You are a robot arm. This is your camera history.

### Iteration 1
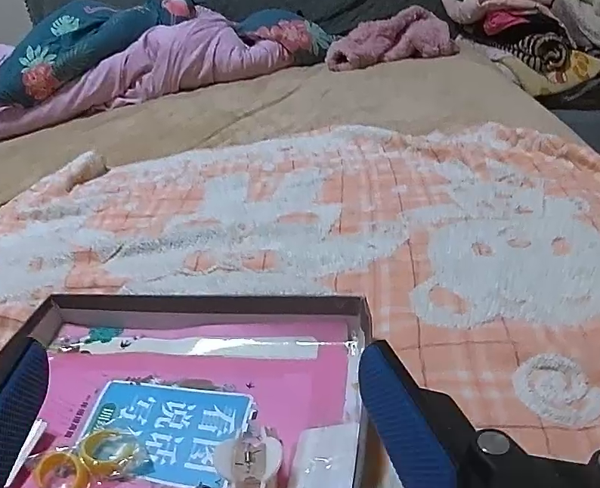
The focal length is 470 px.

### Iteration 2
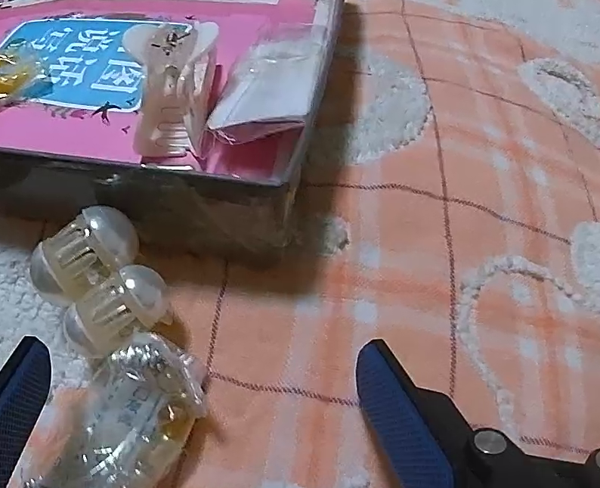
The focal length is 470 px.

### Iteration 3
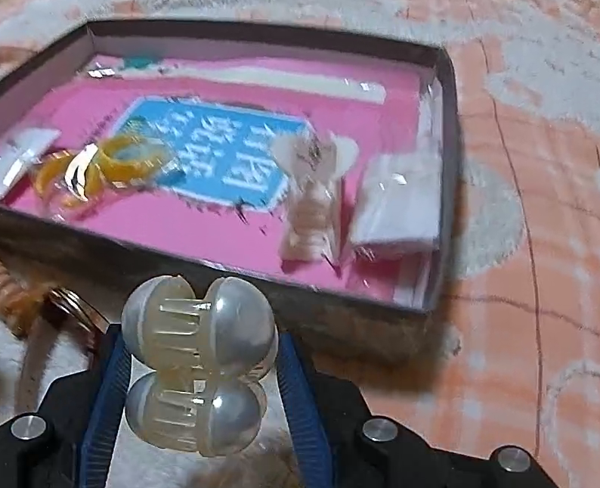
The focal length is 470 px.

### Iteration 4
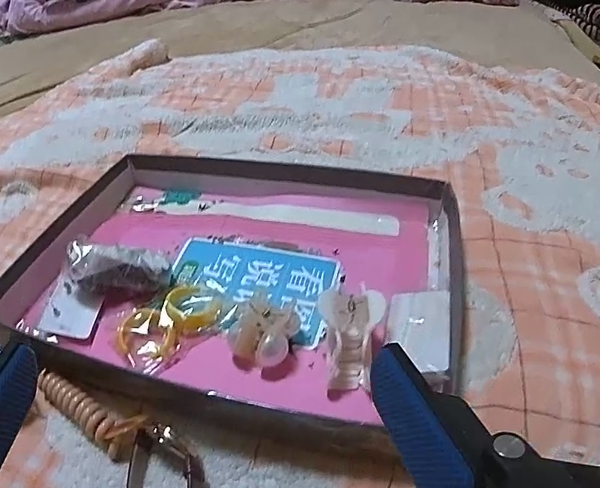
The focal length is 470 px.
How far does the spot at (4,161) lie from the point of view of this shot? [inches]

20.6 inches

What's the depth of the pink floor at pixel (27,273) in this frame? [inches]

12.1 inches

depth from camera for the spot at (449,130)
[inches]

20.9 inches

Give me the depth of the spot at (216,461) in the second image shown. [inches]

4.7 inches

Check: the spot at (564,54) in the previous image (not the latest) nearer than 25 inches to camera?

yes

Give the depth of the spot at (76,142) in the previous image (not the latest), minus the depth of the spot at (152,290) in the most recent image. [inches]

-1.7 inches

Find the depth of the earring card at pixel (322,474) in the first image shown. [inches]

9.6 inches

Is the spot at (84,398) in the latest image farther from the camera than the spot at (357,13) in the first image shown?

no

